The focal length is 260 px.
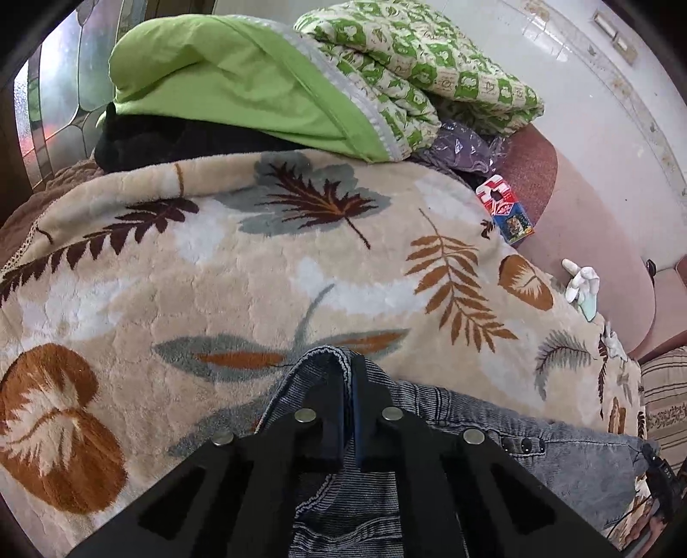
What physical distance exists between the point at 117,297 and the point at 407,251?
0.808ft

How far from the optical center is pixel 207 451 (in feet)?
0.19

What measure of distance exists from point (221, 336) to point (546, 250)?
0.52 metres

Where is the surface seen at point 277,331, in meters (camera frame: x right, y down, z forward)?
(-0.041, 0.023, 0.163)

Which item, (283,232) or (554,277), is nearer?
(283,232)

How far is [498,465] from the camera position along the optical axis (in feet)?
0.17

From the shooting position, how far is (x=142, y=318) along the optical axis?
0.430 ft

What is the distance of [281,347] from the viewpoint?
158mm

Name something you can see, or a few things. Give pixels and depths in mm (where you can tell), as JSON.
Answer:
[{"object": "green quilt", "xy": [241, 82], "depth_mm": 179}, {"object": "pants", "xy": [537, 447]}, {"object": "leaf-patterned blanket", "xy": [215, 279], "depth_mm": 166}]

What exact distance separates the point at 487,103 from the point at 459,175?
5.66 inches

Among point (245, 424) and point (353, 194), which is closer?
point (245, 424)

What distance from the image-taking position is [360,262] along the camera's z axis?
0.713 ft

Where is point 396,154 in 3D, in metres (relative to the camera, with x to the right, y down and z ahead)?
(0.065, -0.172, 0.284)

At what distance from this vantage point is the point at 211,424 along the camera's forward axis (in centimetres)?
11.7

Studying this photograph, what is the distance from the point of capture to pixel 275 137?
0.736 ft

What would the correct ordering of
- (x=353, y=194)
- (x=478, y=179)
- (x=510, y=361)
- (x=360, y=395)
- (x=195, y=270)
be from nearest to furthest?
(x=360, y=395) → (x=195, y=270) → (x=510, y=361) → (x=353, y=194) → (x=478, y=179)

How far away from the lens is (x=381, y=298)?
0.664ft

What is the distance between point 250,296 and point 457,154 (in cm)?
40.3
